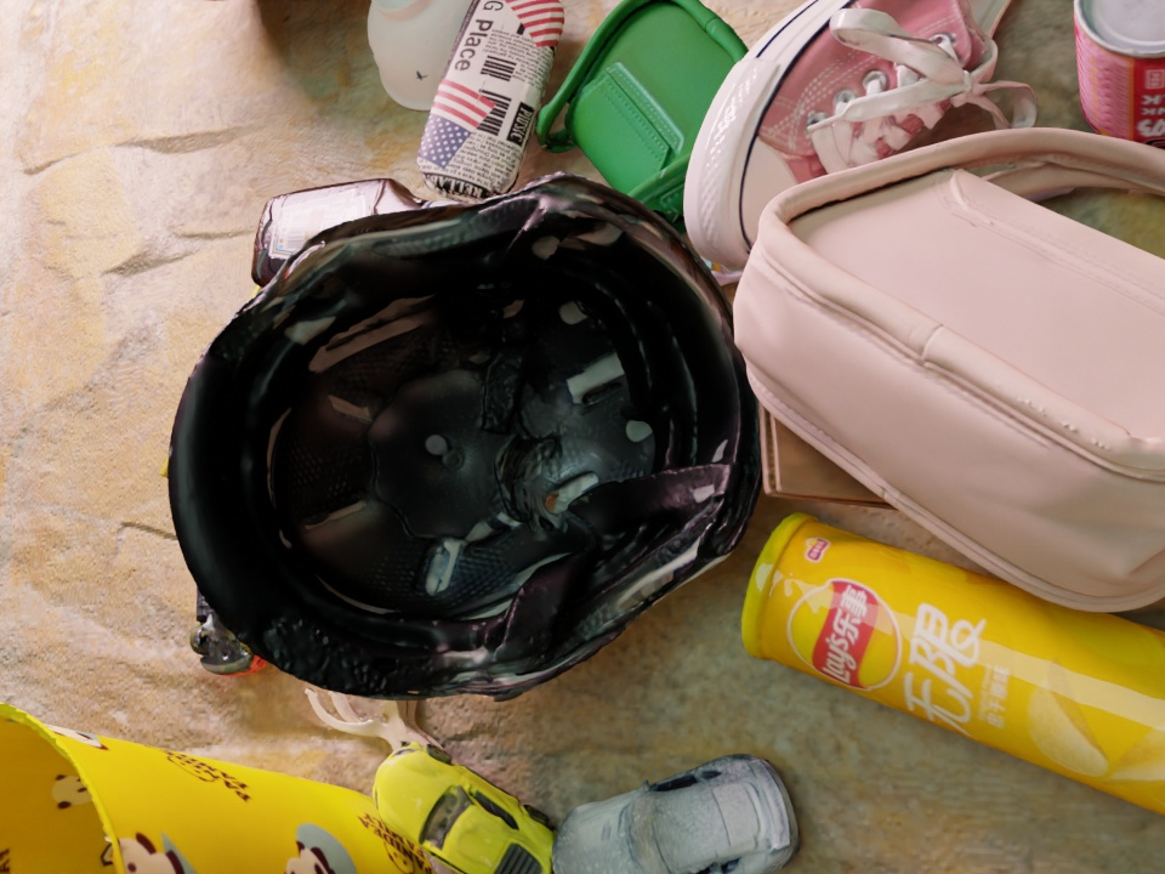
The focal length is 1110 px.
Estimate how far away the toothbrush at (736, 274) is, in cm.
57.5
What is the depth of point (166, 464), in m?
0.782
